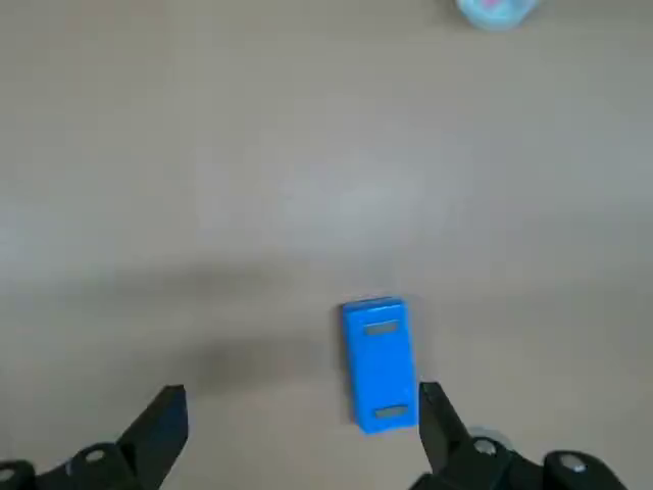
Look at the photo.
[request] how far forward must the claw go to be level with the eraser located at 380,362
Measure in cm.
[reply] 17.7 cm
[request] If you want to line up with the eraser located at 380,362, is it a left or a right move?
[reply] right
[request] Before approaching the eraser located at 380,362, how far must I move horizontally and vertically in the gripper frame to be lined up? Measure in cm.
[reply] 5.3 cm right / 6.6 cm down
